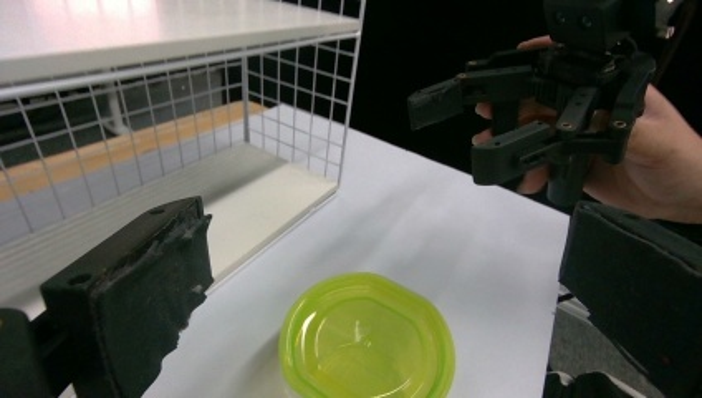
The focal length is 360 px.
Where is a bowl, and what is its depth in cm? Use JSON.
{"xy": [368, 340], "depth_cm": 21.9}
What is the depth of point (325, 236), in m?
0.381
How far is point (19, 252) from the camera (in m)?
0.288
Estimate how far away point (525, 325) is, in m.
0.318
